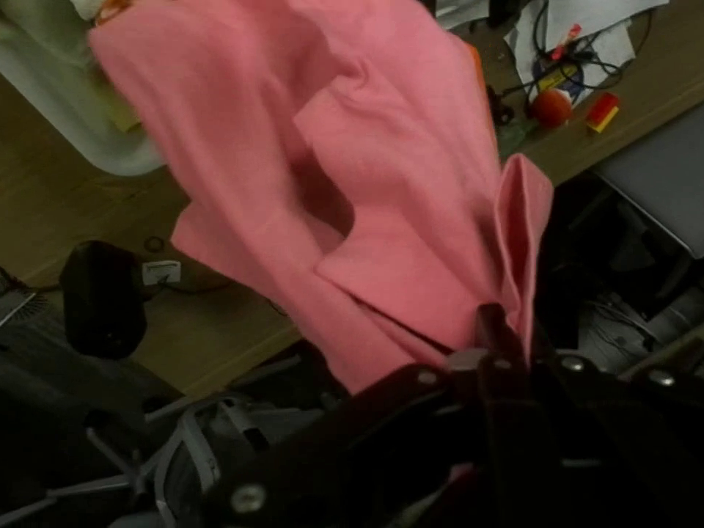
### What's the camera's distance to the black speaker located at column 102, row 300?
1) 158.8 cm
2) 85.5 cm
2) 85.5 cm

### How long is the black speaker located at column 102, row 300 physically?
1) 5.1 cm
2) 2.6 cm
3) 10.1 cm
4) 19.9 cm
4) 19.9 cm

